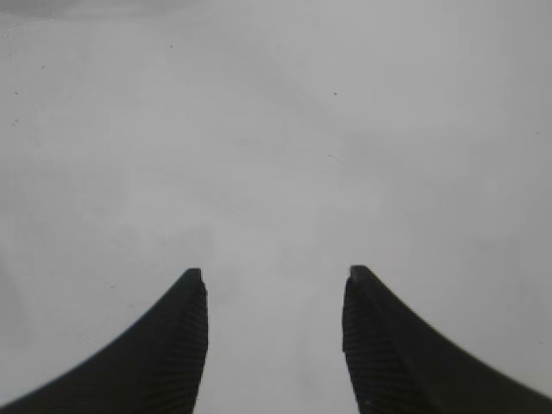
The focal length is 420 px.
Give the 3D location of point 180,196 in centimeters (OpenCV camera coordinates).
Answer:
(-6.0, 0.3, 26.4)

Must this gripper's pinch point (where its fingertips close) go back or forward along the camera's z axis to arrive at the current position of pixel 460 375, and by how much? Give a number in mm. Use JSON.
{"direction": "back", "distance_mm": 53}

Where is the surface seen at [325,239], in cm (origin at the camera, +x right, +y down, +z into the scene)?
(3.2, 3.2, 28.0)

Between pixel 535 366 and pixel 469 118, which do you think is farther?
pixel 535 366

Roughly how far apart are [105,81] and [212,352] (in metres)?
0.187

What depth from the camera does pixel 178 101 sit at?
25.1 cm

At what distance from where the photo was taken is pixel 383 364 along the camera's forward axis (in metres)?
0.086

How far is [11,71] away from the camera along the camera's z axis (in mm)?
238

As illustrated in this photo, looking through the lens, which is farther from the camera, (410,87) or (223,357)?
(223,357)

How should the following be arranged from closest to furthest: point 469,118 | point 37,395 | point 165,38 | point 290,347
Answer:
point 37,395 < point 165,38 < point 469,118 < point 290,347

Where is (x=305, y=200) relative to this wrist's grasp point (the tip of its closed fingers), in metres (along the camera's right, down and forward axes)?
(0.019, -0.019, 0.152)

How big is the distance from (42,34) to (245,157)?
0.130m

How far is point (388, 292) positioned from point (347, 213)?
0.586ft

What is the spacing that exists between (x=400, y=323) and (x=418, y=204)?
20.8cm

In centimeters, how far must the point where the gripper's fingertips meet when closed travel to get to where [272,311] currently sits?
17.7

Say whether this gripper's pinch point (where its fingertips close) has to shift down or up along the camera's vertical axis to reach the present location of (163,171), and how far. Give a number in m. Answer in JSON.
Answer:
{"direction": "up", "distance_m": 0.037}

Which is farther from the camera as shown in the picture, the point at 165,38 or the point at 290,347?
the point at 290,347

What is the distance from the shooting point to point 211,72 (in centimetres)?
24.9

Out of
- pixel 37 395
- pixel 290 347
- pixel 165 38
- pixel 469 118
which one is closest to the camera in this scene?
pixel 37 395

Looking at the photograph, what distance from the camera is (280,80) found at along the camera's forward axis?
10.02 inches

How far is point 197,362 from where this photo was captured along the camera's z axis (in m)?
0.104

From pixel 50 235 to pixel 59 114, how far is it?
0.244 ft

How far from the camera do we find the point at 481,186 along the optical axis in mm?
283

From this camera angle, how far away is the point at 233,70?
0.821 feet

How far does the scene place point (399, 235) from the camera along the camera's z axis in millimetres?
285

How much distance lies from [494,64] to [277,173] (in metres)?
0.151

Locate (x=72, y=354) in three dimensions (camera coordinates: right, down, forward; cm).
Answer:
(-13.4, 10.7, 28.0)
